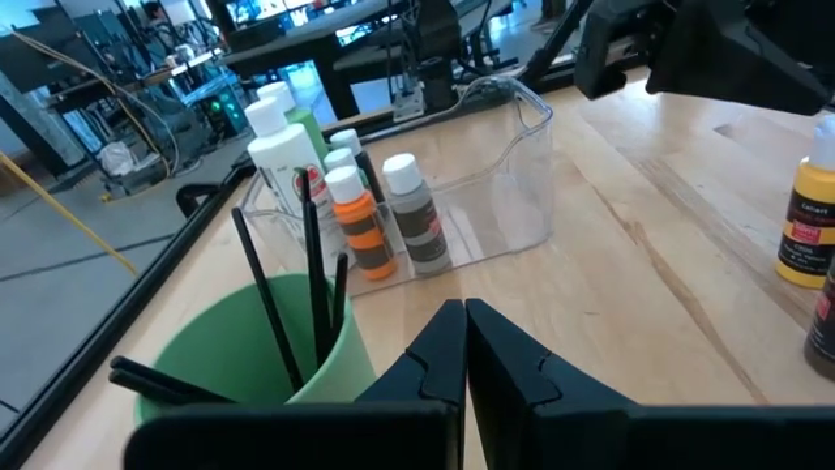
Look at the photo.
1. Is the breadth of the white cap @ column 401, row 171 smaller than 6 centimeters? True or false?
True.
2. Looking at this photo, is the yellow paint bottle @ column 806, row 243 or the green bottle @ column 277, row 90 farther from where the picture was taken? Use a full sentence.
Between the yellow paint bottle @ column 806, row 243 and the green bottle @ column 277, row 90, the object deeper in the scene is the green bottle.
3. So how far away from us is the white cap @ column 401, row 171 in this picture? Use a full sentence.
The depth at the white cap @ column 401, row 171 is 32.6 centimeters.
